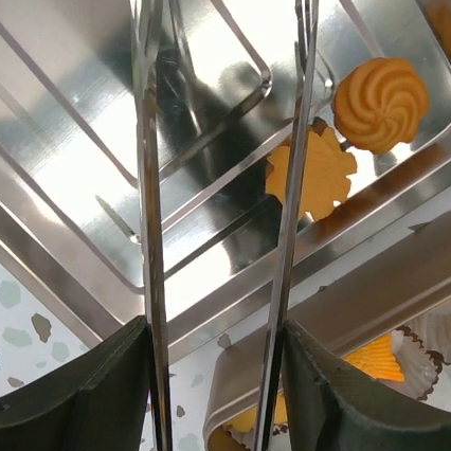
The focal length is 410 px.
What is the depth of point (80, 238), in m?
0.229
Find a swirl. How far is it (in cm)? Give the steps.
Location: (381, 103)
Opposite edges: (342, 133), (420, 78)
Span in pixels = √((420 - 342)² + (133 - 78)²) = 95 px
Real span ≈ 4.0 cm
Distance from the camera = focal length · real span / span in pixels = 410 · 4.0 / 95 = 17.3 cm
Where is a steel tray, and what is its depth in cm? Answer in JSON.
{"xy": [14, 113], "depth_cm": 20.5}
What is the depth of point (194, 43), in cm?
18.7
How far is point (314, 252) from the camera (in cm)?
21.4
